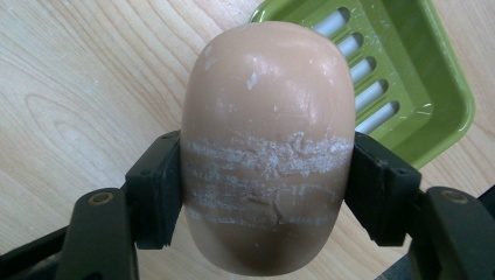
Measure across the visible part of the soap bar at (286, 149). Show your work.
True size: about 5.4 cm
Edge pixels: (181, 149), (351, 149)
Size in pixels = 351 - 181 = 170 px
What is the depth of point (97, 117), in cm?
15.8
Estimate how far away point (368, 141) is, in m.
0.09
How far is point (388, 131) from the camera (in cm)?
17.7
